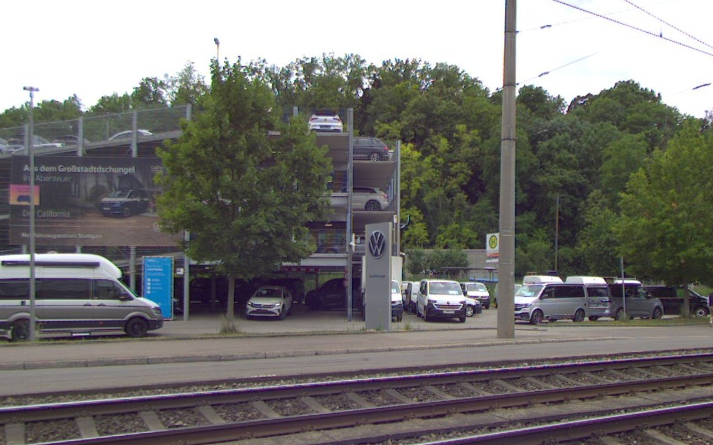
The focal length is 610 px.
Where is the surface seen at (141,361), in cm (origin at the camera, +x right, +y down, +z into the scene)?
(-398, 248, 1107)

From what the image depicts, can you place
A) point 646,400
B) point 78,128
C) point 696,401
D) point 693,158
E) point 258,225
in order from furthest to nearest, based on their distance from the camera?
point 693,158
point 78,128
point 258,225
point 646,400
point 696,401

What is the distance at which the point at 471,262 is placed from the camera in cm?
6646

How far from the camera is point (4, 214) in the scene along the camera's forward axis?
28.4m

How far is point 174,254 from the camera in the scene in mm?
28354

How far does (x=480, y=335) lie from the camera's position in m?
17.7

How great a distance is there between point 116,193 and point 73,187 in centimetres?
198

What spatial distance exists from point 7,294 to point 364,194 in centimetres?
2036

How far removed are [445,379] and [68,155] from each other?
25.3m

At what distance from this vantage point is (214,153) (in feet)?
60.9

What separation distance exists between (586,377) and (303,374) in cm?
398

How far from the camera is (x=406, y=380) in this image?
8547 mm

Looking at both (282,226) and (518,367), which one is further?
(282,226)

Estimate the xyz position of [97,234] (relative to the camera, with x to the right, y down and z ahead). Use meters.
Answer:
(-11.98, 0.56, 28.20)

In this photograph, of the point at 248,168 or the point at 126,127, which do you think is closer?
the point at 248,168

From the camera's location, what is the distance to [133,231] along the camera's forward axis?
28.2 meters

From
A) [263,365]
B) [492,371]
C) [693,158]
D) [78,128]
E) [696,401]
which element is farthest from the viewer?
[693,158]

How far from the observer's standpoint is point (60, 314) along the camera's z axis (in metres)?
20.7

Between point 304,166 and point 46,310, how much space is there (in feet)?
33.1

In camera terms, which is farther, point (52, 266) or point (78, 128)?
point (78, 128)

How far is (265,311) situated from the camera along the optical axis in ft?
100

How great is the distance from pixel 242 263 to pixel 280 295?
36.5ft

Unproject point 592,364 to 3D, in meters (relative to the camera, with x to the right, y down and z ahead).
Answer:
(4.12, 2.39, 10.48)
